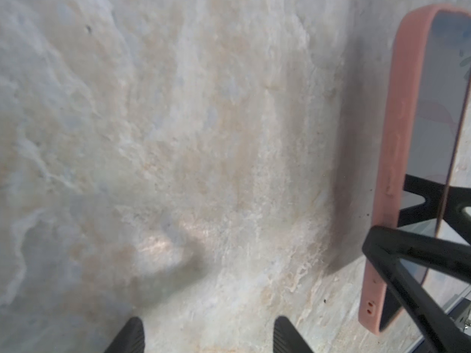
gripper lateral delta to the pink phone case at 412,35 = Right 0.079 metres
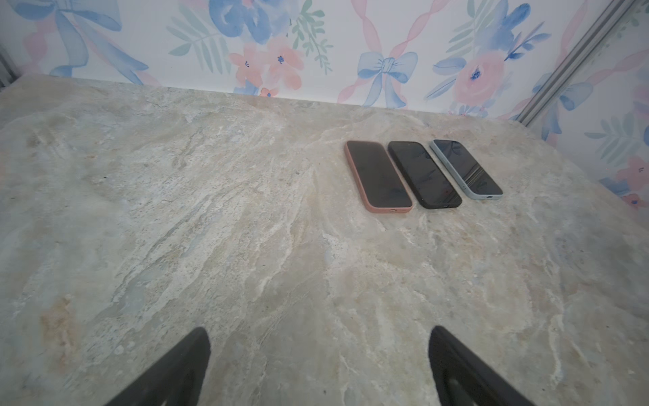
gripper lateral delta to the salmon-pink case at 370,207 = Right 0.076 metres
